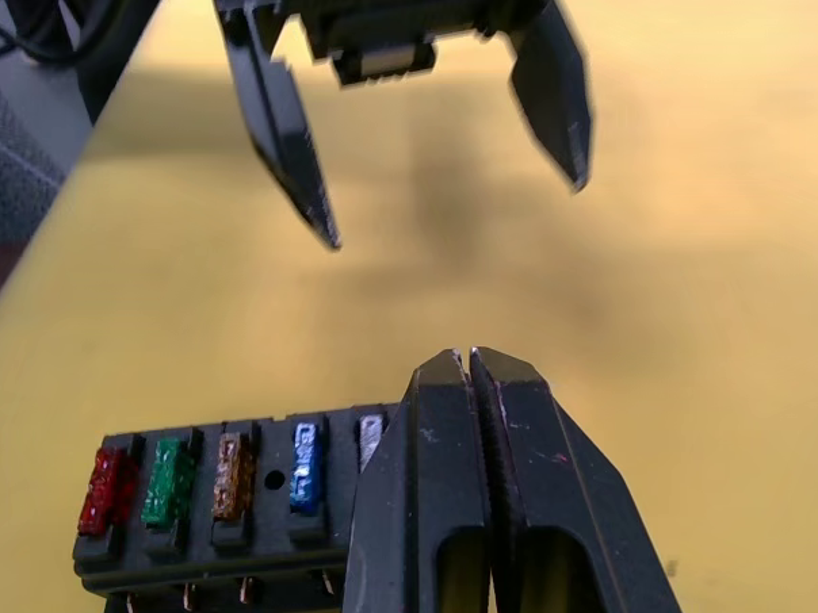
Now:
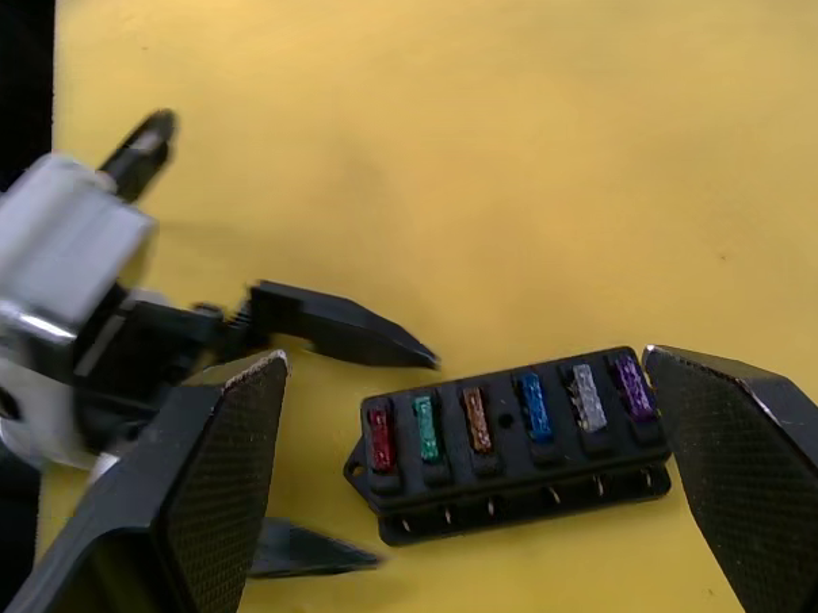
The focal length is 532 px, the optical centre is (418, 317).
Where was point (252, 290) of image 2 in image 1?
moved
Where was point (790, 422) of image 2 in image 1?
on the gripper
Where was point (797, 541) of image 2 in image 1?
on the gripper
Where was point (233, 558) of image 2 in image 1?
on the gripper
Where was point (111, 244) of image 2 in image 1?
out of view
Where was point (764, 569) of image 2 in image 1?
on the gripper
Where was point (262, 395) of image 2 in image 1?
on the gripper
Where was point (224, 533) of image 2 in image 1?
on the gripper
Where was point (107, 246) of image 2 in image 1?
out of view
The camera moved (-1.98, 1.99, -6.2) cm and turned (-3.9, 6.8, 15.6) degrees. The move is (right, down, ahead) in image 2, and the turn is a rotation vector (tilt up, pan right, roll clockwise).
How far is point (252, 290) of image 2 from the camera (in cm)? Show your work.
Same point in image 1: it moved, so can't triangulate
Depth ≈ 20.4 cm
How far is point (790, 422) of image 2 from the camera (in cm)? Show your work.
Same point in image 1: it moves with the camera, so can't triangulate
Depth ≈ 6.7 cm
